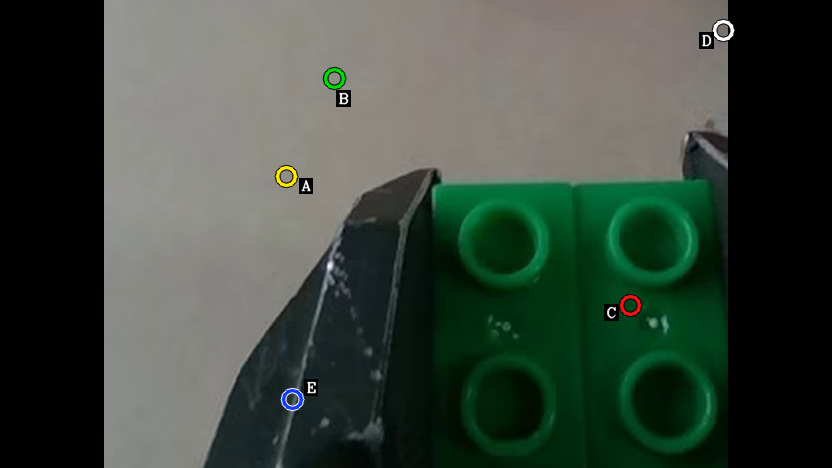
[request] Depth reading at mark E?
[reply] 0.064 m
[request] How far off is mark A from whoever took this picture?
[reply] 0.176 m
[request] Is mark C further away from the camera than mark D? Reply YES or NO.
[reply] NO
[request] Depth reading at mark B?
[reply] 0.187 m
